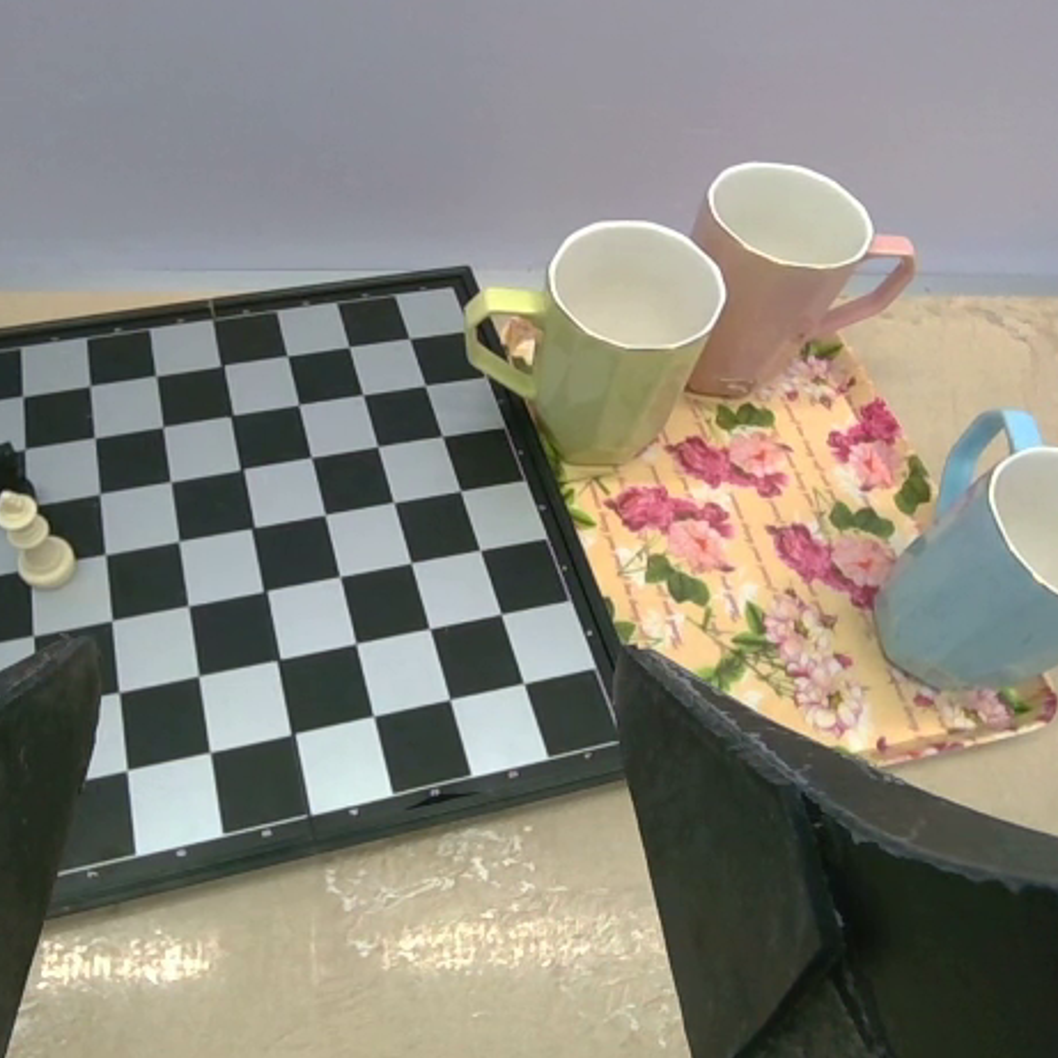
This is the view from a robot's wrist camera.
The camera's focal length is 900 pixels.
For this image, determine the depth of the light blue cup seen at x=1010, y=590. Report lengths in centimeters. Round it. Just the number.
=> 36
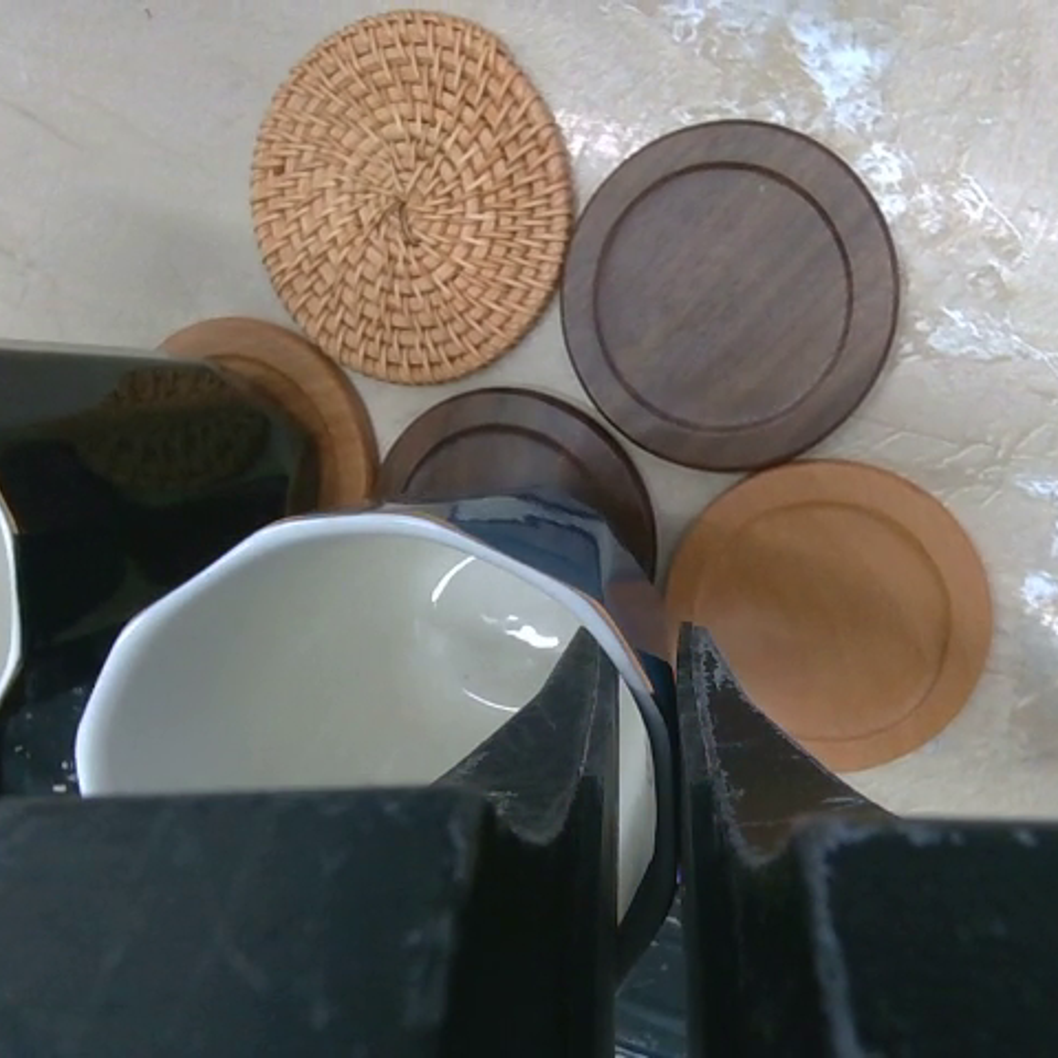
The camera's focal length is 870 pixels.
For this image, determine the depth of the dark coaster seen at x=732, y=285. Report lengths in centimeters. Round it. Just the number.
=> 23
